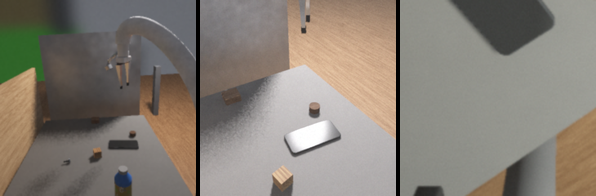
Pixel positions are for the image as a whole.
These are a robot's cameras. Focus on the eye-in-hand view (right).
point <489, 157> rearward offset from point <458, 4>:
0.13 m
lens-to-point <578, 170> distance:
1.44 m
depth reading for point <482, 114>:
0.48 m
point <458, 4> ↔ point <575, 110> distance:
0.18 m
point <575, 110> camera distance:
0.46 m
